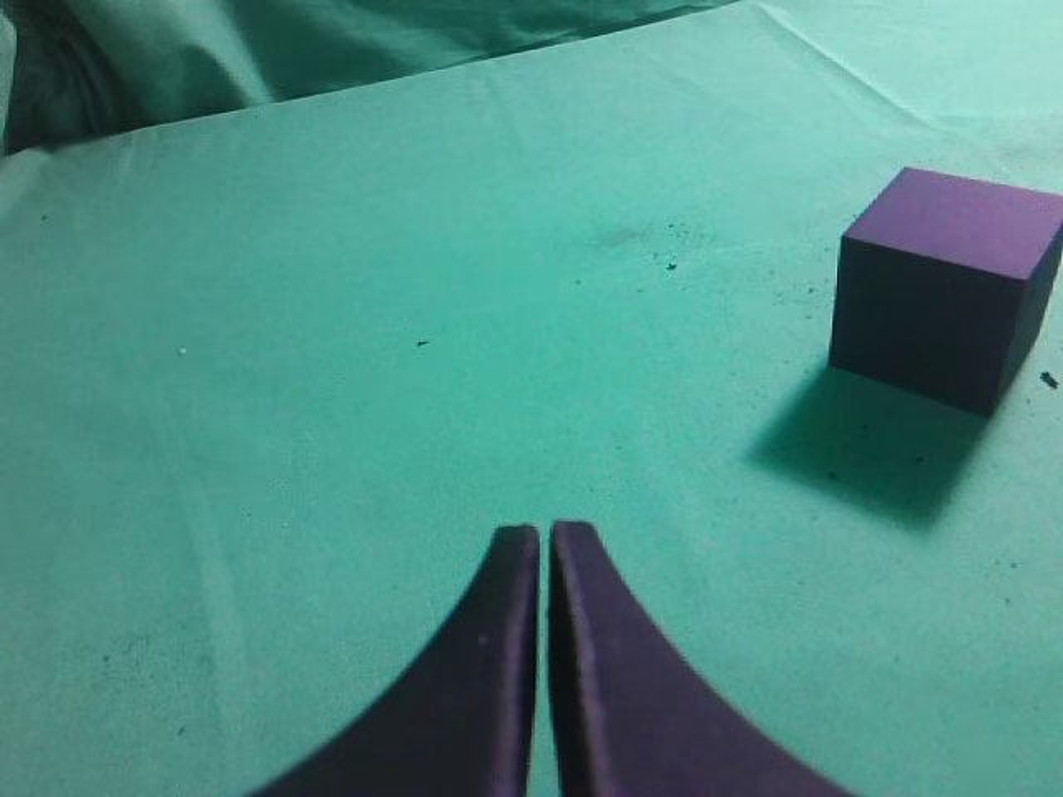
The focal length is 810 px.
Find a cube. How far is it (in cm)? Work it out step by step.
Location: (947, 306)
Edge pixels: (907, 390), (972, 179)
Span in the image = √((972 - 907)² + (390 - 179)²) = 221 px
Actual span ≈ 8.2 cm
Depth = focal length × actual span / span in the image = 810 × 8.2 / 221 = 30.1 cm
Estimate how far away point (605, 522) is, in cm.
27.8
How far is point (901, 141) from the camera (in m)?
0.463
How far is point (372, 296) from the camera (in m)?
0.435
